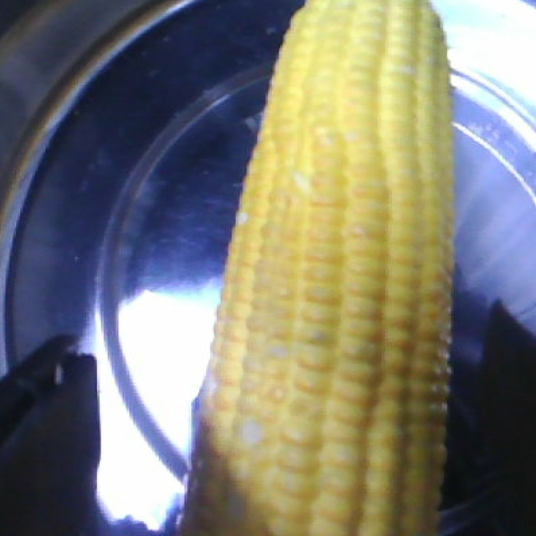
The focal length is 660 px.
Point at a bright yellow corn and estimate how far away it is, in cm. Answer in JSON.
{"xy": [319, 442], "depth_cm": 9.7}
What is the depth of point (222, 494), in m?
0.099
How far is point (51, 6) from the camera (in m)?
0.161
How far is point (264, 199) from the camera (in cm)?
11.5
